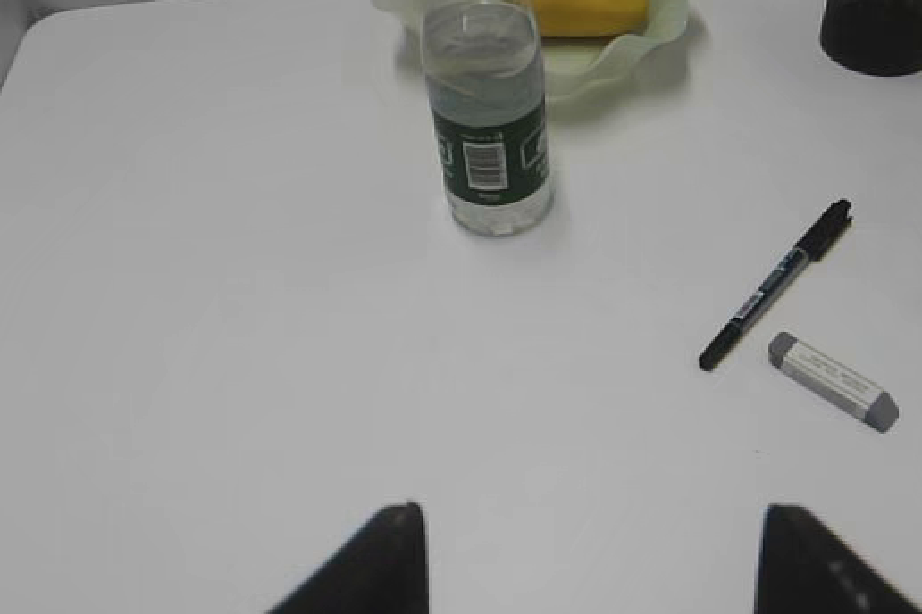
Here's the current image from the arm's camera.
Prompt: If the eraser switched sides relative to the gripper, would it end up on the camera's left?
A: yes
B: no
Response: A

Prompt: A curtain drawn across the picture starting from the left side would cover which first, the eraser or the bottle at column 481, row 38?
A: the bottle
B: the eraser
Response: A

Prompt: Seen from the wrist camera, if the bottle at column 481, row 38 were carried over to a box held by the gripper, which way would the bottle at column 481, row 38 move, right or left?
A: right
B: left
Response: A

